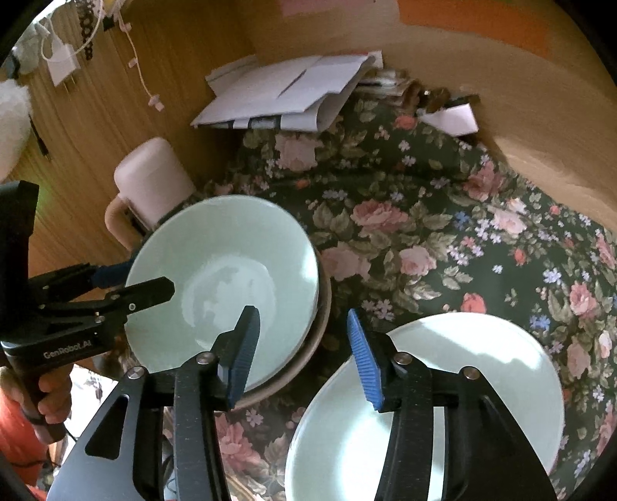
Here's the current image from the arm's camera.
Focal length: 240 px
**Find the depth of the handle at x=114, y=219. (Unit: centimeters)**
20.4cm, roughly.

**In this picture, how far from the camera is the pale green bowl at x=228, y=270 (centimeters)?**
Approximately 16.8cm.

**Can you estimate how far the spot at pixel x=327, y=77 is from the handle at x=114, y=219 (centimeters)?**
I'd say 27.0cm.

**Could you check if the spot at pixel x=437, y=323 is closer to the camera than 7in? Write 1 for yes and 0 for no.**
1

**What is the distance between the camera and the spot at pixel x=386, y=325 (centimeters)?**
The camera is 16.9cm from the spot at pixel x=386, y=325.

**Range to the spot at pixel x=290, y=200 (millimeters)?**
I'd say 285mm.

